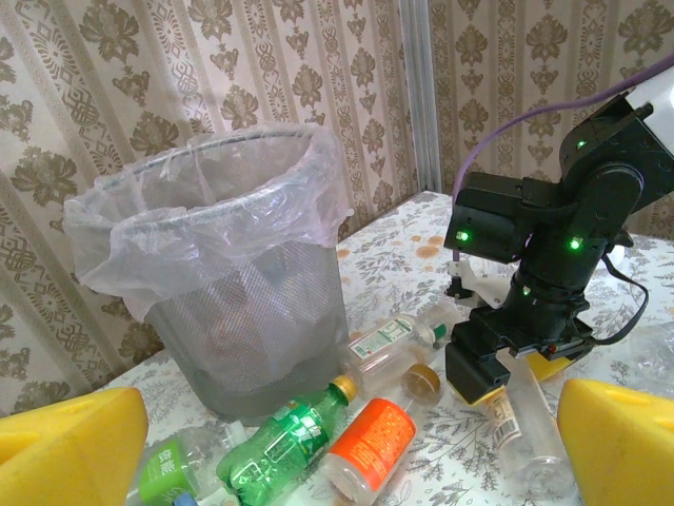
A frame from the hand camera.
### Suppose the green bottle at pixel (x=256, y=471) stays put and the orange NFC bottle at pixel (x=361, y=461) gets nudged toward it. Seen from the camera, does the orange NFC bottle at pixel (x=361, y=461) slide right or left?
left

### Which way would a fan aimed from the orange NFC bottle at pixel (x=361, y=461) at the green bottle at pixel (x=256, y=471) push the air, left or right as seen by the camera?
left

